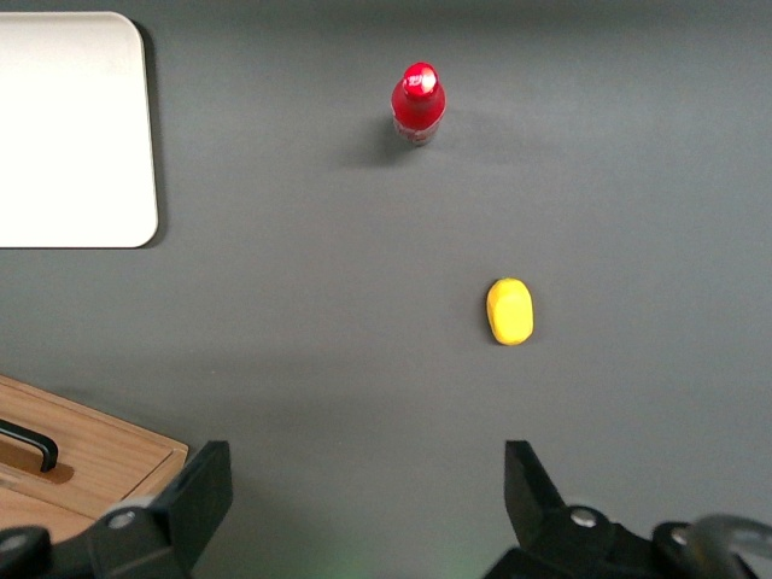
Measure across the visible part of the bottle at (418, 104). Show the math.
Physical span ≈ 4.7 cm
Edges: (392, 104), (444, 104)
Span in the image = 444 - 392 = 52 px
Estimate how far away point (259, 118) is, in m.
0.55
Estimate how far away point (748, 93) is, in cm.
53.6
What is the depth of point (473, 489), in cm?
62.5
